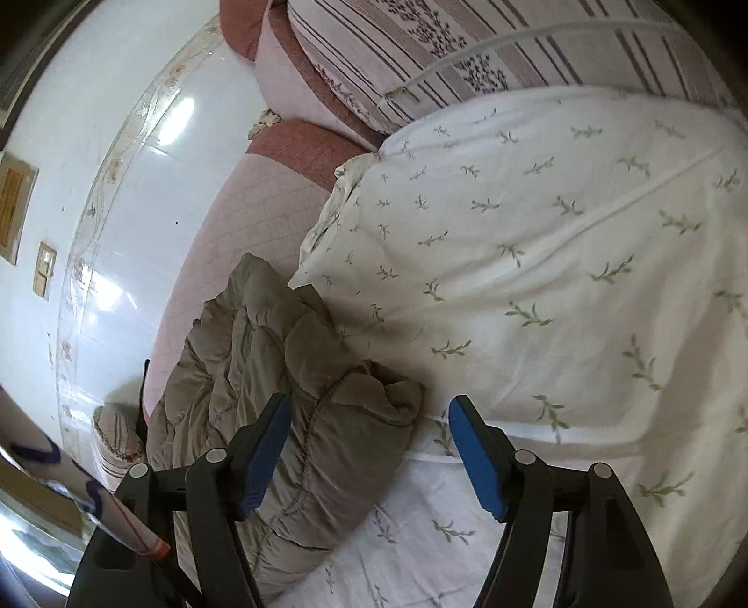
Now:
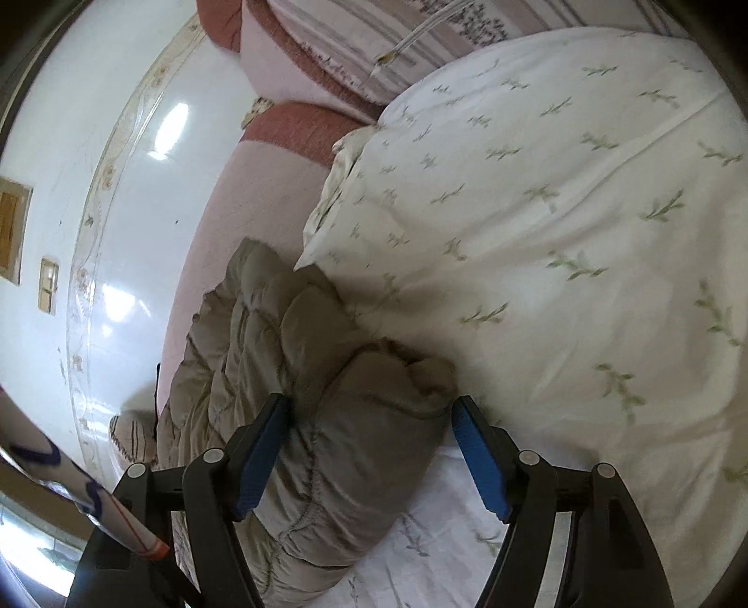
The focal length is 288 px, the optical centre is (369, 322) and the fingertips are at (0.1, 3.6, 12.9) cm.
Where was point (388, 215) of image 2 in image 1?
[380, 249]
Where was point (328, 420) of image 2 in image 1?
[321, 423]
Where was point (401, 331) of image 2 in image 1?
[382, 355]
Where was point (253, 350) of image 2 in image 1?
[258, 361]
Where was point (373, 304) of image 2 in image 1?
[360, 328]
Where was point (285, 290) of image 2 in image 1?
[289, 314]
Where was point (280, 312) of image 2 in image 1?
[283, 331]
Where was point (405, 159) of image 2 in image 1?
[400, 196]
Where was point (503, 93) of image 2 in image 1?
[495, 145]
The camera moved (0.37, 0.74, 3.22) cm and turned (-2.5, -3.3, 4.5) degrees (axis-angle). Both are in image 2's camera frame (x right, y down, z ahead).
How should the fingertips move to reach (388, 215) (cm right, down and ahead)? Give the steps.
In image 1: (380, 249)
Lens distortion: too large to triangulate
Depth ≈ 23.2 cm
Right of the camera ≈ 1.7 cm
Down from the camera ≈ -9.0 cm
Offset = (right, down, depth) - fingertips = (1.7, -9.0, 23.2) - (0.1, 3.6, 12.9) = (1.6, -12.6, 10.3) cm
Between the fingers? no
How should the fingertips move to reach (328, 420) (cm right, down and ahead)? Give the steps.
In image 1: (321, 423)
Lens distortion: small
Corrected for the turn = (321, 423) rotated by (2.5, 3.3, -4.5) degrees = (346, 411)
Disparity in x = 346 - 328 = 18 px
Pixels from centre = 346 - 369 = -23 px
Depth = (focal length · move right - pixels from centre · move ahead) / disparity = (288 · 0.37 - (-23) · 3.22) / 18 = (106.56 - (-74.06)) / 18 = 180.62 / 18 = 10.0 cm
Right of the camera ≈ -1.5 cm
Down from the camera ≈ 3.6 cm
Offset = (right, down, depth) - fingertips = (-1.5, 3.6, 10.0) - (0.1, 3.6, 12.9) = (-1.6, 0.0, -2.9) cm
Between the fingers? maybe
